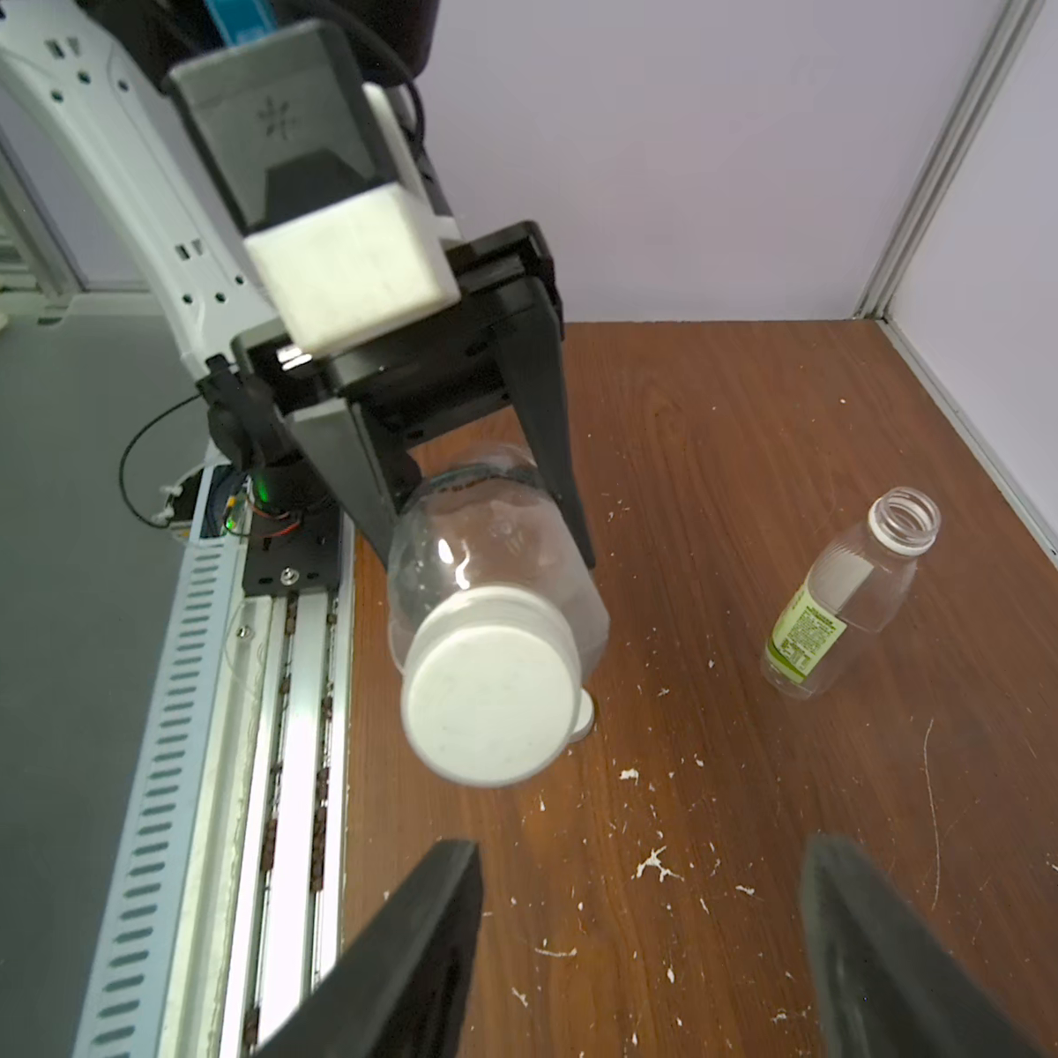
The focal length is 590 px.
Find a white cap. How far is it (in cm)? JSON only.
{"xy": [491, 692], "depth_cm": 13.2}
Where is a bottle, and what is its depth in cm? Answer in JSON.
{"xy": [849, 597], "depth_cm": 39.9}
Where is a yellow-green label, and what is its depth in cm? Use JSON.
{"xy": [808, 629], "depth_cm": 43.3}
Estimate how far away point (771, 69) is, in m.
0.629
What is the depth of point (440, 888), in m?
0.080
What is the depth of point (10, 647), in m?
0.432
